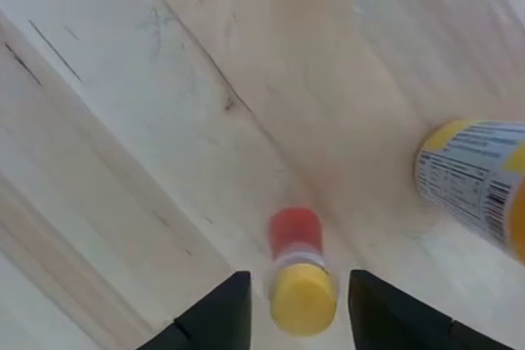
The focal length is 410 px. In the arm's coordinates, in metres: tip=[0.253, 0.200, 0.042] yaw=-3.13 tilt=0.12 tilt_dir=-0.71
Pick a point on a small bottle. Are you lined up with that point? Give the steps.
Small bottle: at (299, 288)
Spot straight below the gripper: (310, 293)
Error right in the picture: about -0.003 m
Error up in the picture: about 0.007 m
Picture right, in the arm's axes = (cos(yaw), sin(yaw)) = (cos(-3.13), sin(-3.13)) = (-1.000, -0.012)
Picture up, in the arm's axes = (-sin(yaw), cos(yaw)) = (0.012, -1.000)
Move = error right * picture right + error up * picture up = -0.003 * (-1.000, -0.012) + 0.007 * (0.012, -1.000) = (0.003, -0.007) m
New position = tip + move = (0.253, 0.200) + (0.003, -0.007) = (0.256, 0.193) m
Length of the move = sqrt(0.003^2 + (-0.007)^2) = 0.008 m
Lined up (within 0.02 m)? 0.008 < 0.02, so yes
